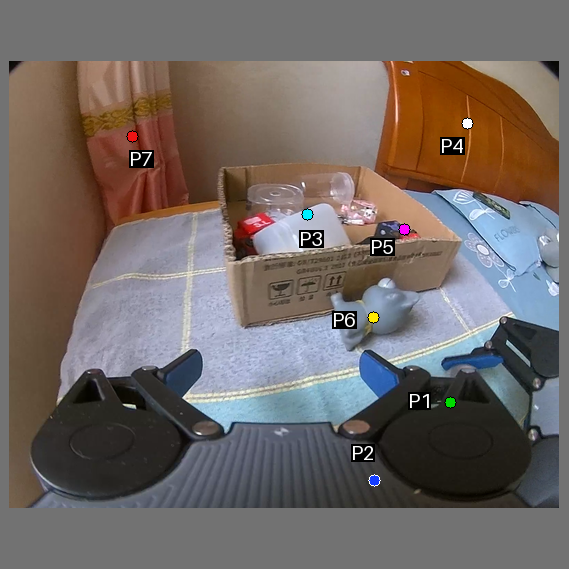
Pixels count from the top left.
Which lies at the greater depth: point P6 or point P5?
It's point P5.
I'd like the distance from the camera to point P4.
I'd say 62.3 centimetres.
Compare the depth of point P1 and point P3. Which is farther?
Point P3 sits farther back.
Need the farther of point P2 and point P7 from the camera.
Farther: point P7
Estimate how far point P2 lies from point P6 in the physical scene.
I get 17.8 centimetres.
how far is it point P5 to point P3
~14.5 centimetres
